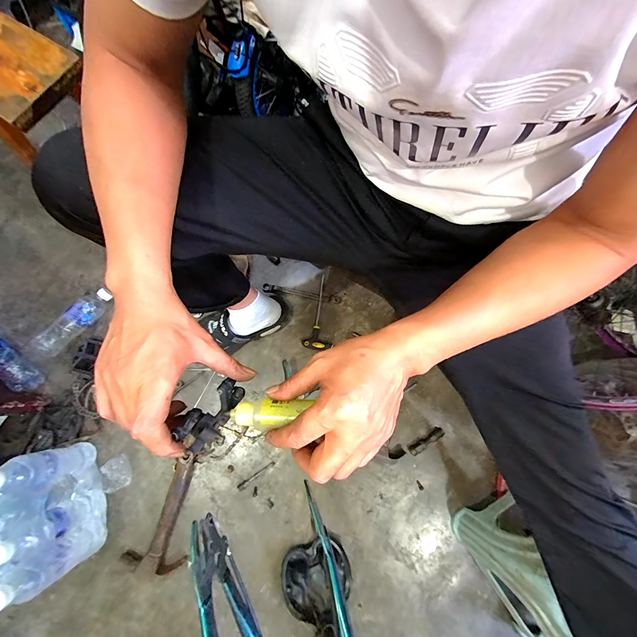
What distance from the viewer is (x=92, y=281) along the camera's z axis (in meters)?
0.806

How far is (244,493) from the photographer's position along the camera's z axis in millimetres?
684

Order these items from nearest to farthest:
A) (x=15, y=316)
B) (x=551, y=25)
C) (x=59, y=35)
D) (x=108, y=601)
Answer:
(x=551, y=25) → (x=108, y=601) → (x=15, y=316) → (x=59, y=35)

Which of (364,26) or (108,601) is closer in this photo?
(364,26)

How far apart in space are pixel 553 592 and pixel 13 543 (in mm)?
884

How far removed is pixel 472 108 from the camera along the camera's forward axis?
0.182 m

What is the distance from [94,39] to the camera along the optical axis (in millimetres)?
257

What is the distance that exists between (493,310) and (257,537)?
71.8cm

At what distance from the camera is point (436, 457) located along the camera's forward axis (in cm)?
71.4

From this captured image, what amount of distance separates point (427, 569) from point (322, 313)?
633 millimetres

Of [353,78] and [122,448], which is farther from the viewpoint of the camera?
[122,448]

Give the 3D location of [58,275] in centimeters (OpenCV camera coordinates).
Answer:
(-72.3, -12.0, 80.4)

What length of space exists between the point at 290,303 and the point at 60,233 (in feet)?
2.274

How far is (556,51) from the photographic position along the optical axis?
14.6 cm

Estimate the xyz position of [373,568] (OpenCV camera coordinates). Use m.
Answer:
(0.124, 0.562, 0.650)

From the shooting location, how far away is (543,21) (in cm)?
13.7

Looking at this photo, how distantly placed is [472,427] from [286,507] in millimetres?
489

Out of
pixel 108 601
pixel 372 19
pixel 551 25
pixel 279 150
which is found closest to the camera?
pixel 551 25

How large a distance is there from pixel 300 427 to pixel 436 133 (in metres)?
0.252

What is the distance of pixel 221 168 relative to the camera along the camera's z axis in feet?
1.164

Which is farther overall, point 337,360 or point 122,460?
point 122,460

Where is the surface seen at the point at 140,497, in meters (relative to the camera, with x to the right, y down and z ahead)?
(-0.423, 0.425, 0.688)

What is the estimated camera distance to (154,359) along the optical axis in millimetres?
242
